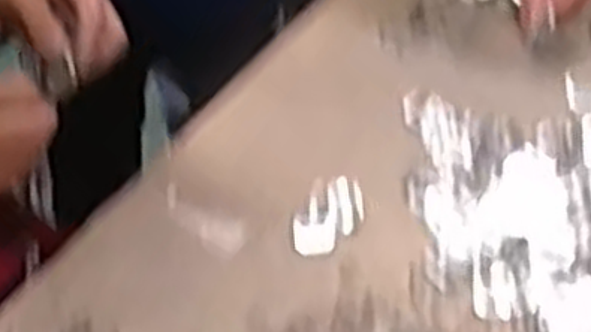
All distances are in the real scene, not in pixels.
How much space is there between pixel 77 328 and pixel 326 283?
0.490 ft

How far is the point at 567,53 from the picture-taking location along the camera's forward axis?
2.826ft

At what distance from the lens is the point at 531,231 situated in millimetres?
701

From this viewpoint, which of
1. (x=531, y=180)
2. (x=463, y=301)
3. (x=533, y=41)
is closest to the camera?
(x=463, y=301)

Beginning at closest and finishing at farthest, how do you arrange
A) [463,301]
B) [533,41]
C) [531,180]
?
[463,301] < [531,180] < [533,41]

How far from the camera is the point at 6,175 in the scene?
61.3 centimetres

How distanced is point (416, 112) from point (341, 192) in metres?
0.11

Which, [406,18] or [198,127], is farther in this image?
[406,18]

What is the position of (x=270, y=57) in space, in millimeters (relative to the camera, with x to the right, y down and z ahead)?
(-19, -82, 852)

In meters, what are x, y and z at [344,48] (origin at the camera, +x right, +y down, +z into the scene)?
(0.038, -0.090, 0.864)

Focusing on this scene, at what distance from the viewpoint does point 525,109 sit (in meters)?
0.81

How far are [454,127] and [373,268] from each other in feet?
0.49

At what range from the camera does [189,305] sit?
63.8 centimetres

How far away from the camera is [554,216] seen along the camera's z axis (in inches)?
27.88

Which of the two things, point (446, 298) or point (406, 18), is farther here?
point (406, 18)

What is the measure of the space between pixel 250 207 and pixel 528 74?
10.43 inches

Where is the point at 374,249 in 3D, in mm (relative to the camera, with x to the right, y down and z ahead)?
(49, 51, 690)

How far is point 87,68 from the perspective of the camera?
2.140 feet

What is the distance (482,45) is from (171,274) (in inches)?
13.78

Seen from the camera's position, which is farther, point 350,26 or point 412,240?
point 350,26

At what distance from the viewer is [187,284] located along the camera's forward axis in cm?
65.1

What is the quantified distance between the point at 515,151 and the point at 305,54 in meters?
0.19

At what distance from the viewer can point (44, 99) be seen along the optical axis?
1.968 feet
